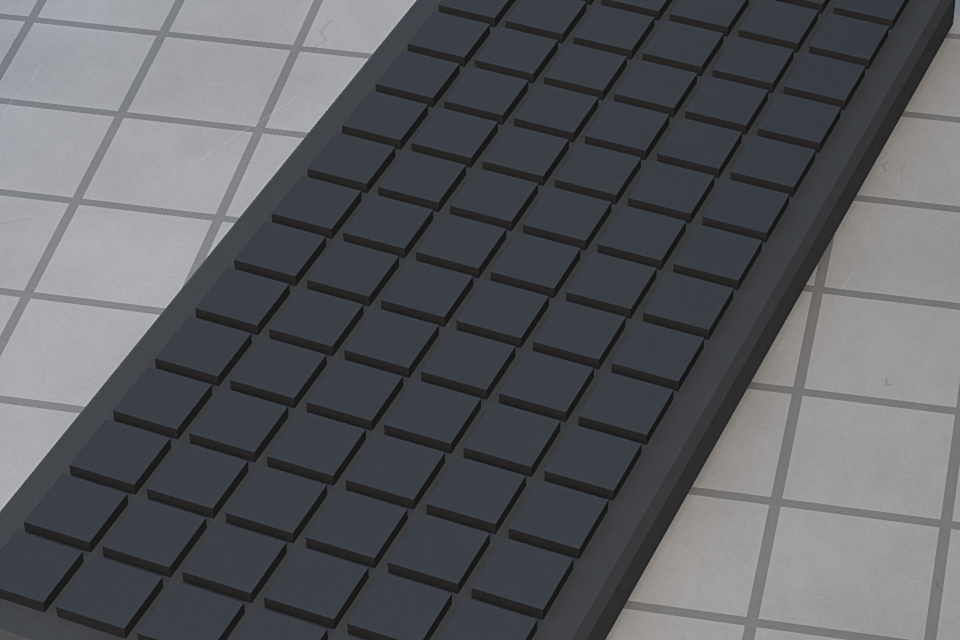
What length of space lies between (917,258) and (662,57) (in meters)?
0.087

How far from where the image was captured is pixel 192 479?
2.057ft

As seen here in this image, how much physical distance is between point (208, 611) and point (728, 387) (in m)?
0.132

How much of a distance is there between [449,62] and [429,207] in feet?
0.187

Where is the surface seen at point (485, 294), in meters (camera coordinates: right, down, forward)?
(0.001, -0.006, 0.672)

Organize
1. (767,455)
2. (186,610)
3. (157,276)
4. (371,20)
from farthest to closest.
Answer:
(371,20)
(157,276)
(767,455)
(186,610)

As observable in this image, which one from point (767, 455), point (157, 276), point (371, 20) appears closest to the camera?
point (767, 455)

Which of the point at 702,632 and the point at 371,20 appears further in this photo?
the point at 371,20

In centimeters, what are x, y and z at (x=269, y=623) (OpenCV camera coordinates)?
(-4.3, 6.1, 59.4)

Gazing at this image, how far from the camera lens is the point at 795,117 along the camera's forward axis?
722mm

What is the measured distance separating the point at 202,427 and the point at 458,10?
169 mm

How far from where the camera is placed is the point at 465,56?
0.745 meters

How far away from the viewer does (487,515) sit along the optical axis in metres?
0.617

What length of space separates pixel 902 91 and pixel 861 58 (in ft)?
0.044

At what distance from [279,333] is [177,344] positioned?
0.023 meters

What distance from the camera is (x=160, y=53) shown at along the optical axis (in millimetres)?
778

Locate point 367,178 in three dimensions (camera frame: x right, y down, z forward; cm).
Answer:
(-2.7, -3.4, 70.7)

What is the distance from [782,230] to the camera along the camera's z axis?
0.693 metres

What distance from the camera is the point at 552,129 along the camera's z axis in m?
0.721

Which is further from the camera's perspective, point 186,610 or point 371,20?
point 371,20

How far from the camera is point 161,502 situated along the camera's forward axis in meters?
0.626

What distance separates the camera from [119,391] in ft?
2.145
